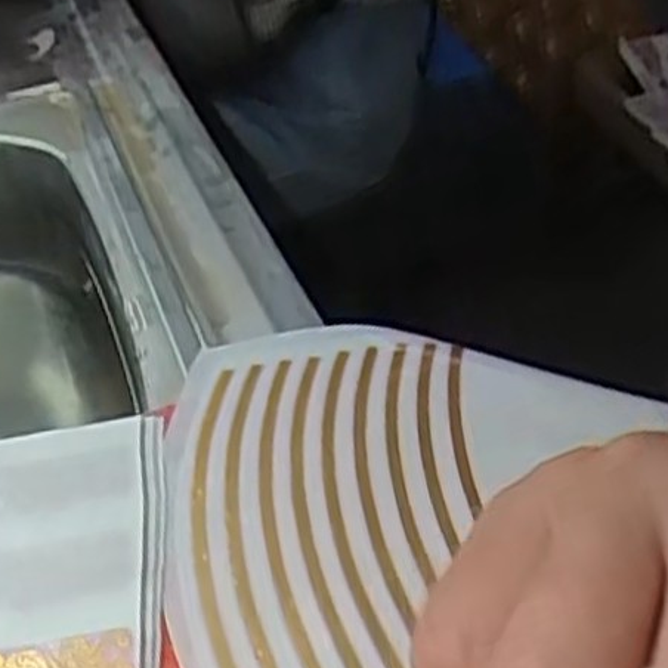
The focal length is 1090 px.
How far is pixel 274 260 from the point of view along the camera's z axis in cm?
59.1

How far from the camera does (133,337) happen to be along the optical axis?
1.797 ft

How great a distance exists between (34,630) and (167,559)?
5.7 cm

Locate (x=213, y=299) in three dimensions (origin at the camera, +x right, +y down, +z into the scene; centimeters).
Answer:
(-6.2, -1.7, 56.4)

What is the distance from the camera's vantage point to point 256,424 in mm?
466

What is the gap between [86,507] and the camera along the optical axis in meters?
0.42

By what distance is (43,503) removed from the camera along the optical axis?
428mm

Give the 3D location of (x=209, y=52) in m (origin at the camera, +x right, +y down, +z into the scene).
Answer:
(-0.117, -0.251, 1.038)

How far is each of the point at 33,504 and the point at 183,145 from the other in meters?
0.34

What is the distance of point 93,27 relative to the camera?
917 millimetres

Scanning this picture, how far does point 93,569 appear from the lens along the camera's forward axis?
0.40 m

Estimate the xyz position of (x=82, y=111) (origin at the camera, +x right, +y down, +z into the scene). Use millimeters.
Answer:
(-171, -148, 752)

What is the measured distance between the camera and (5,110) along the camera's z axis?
2.562ft

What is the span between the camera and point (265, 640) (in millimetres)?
372

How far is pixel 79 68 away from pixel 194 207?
27.7 centimetres

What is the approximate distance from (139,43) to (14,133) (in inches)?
6.37
